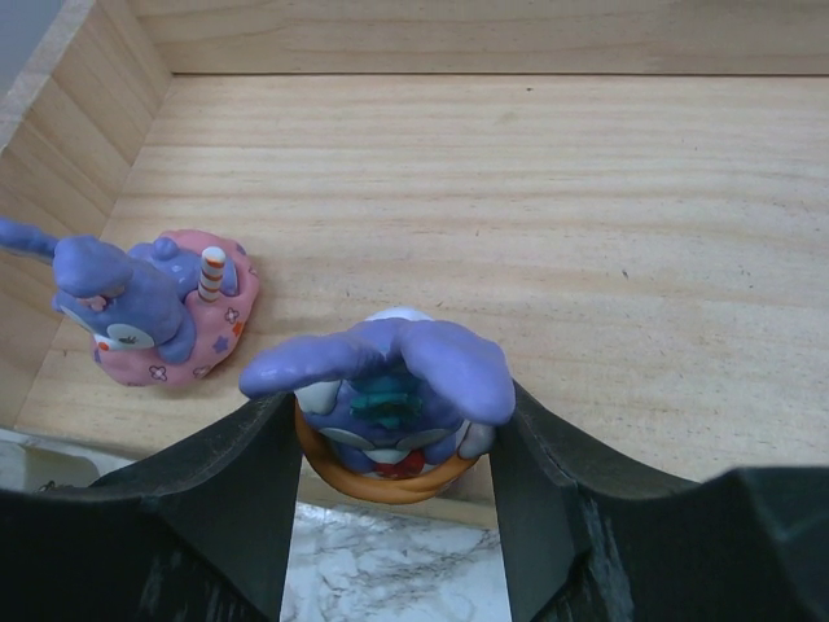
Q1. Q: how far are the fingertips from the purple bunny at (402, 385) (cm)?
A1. Roughly 5.1 centimetres.

